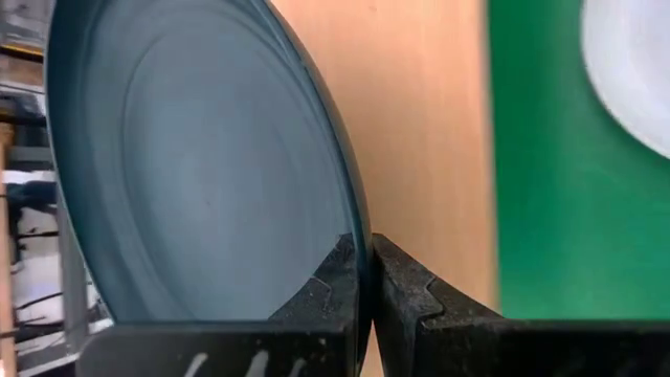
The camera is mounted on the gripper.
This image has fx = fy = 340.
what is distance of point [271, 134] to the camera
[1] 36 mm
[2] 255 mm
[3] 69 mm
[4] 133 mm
4
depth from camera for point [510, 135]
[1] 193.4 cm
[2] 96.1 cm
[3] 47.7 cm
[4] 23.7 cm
4
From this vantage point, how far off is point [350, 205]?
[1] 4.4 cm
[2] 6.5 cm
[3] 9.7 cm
3
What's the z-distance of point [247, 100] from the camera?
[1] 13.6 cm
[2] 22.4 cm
1
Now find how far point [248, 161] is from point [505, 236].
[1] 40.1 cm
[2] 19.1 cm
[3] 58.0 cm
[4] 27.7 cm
2
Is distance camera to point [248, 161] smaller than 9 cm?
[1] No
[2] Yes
1
